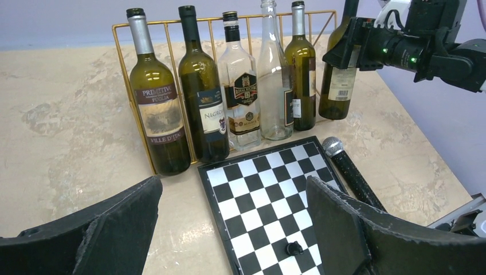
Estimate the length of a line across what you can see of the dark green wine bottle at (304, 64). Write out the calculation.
True size: about 5.5 cm
Opposite edges: (291, 66), (315, 63)
Apparent size = sqrt((315 - 291)^2 + (66 - 63)^2) = 24 px
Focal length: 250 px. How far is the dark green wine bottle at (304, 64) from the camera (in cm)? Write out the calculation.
Distance from the camera = focal length * true size / apparent size = 250 * 5.5 / 24 = 57.3 cm
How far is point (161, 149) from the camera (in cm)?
44.3
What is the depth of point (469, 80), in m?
0.36
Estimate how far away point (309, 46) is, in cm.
55.7
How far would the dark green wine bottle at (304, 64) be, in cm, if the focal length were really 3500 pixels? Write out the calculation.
Distance from the camera = focal length * true size / apparent size = 3500 * 5.5 / 24 = 802.1 cm
